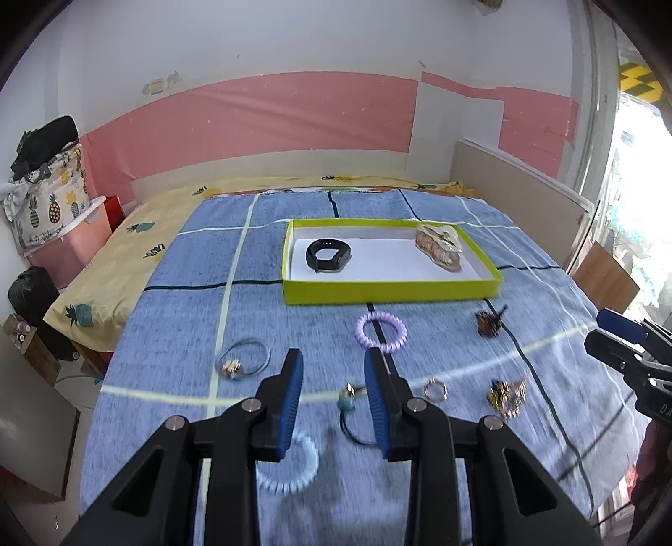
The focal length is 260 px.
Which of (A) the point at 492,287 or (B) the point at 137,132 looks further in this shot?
(B) the point at 137,132

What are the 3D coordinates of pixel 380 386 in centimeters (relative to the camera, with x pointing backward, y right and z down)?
(-8.9, 1.8, 3.6)

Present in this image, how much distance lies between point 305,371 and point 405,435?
16.2cm

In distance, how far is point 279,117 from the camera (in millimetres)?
1132

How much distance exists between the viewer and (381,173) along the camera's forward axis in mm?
1401

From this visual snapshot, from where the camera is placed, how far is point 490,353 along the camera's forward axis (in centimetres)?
23.6

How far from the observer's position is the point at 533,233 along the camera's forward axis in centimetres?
83.0

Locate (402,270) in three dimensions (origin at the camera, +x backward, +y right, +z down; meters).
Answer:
(-0.338, 0.095, -0.024)

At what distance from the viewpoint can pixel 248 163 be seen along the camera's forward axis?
4.180ft

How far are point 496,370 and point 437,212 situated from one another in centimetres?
38.4

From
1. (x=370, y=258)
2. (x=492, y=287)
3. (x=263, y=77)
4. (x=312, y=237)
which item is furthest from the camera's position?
(x=263, y=77)

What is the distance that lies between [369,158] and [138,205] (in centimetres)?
146.1

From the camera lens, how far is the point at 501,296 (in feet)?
1.009

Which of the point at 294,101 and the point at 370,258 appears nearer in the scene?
the point at 370,258

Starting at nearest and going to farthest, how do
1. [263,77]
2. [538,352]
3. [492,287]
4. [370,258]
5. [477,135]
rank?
[538,352] < [492,287] < [370,258] < [263,77] < [477,135]

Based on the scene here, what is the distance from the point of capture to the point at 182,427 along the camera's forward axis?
2.42 inches

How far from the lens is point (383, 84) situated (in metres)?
1.047

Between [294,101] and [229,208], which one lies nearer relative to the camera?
[229,208]

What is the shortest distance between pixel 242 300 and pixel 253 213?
241 mm

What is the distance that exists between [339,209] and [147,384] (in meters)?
0.414

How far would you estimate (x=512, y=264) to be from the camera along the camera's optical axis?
37.6 centimetres

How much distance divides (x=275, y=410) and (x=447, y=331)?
234 millimetres

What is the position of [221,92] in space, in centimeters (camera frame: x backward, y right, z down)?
(-97.8, -58.4, -103.7)
